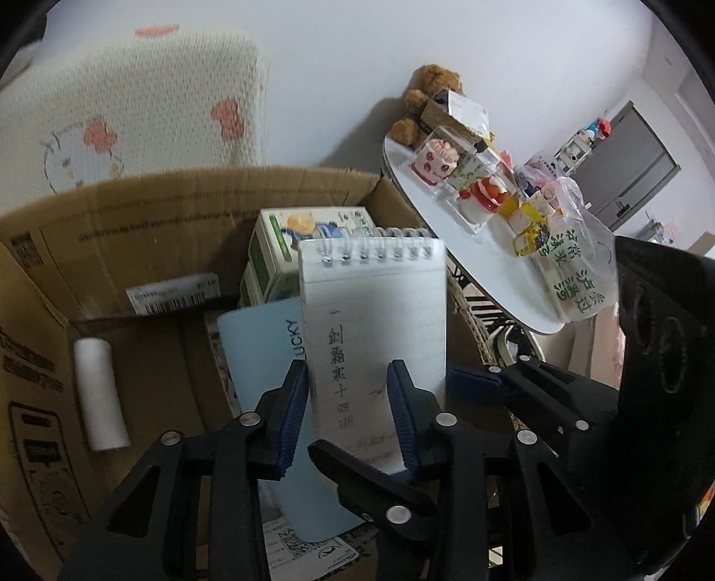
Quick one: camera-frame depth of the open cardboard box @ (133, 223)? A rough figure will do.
12 centimeters.

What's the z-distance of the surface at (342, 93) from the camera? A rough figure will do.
47 centimeters.

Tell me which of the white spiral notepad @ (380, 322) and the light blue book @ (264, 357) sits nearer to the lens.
The white spiral notepad.

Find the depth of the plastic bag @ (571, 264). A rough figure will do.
45 centimeters.

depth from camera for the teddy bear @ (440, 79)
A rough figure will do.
47 centimeters.

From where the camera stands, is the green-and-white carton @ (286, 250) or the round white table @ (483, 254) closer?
The green-and-white carton.

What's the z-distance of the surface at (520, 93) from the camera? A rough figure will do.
69 centimeters.

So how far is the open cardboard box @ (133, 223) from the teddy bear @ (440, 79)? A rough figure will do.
68 centimeters.

